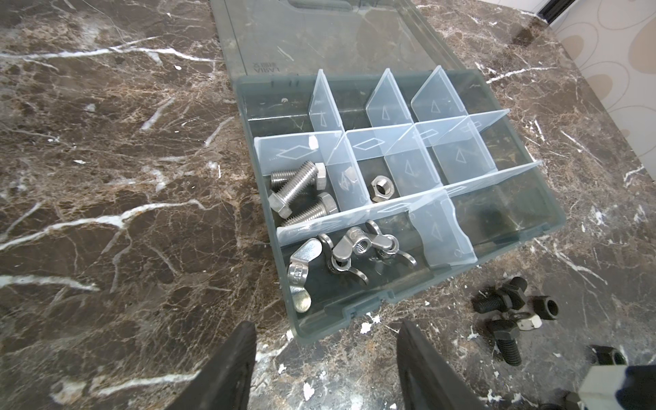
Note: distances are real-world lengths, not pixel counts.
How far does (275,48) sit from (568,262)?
1.456 feet

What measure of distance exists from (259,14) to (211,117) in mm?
162

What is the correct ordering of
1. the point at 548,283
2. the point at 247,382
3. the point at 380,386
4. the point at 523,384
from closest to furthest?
the point at 247,382 → the point at 380,386 → the point at 523,384 → the point at 548,283

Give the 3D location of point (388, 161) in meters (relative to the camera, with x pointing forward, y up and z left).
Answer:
(0.257, 0.045, -0.071)

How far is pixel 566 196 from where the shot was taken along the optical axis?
0.332m

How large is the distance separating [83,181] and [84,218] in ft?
0.096

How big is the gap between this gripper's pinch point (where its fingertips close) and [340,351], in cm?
11.2

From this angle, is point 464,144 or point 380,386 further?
point 464,144

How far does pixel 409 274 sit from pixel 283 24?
12.59 inches

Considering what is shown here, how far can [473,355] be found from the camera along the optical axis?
8.49 inches

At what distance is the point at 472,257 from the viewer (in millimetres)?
184

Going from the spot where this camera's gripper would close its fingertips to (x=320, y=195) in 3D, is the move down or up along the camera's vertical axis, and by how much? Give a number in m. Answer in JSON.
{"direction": "up", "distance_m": 0.057}

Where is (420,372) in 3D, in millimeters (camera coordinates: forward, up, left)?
(74, -51, -31)

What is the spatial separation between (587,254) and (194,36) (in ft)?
1.802

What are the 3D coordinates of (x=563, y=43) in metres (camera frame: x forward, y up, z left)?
(0.561, 0.367, -0.583)

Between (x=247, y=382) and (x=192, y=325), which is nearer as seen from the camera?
(x=247, y=382)

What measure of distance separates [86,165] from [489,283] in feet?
1.281

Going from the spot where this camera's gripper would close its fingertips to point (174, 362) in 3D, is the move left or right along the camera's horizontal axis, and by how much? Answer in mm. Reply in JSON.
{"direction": "left", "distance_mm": 104}

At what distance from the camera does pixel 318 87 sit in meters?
0.217

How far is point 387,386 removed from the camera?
0.188m

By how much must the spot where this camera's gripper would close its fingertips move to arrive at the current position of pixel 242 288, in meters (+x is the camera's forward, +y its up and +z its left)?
(0.089, -0.013, 0.067)

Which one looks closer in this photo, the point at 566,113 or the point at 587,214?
the point at 587,214

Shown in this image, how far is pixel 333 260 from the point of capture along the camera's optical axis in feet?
0.643

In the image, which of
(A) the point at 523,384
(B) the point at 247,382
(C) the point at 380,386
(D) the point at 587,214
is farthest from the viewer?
(D) the point at 587,214

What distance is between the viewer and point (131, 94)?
0.213 m

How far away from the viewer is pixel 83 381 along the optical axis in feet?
0.470

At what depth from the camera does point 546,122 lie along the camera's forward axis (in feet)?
1.259
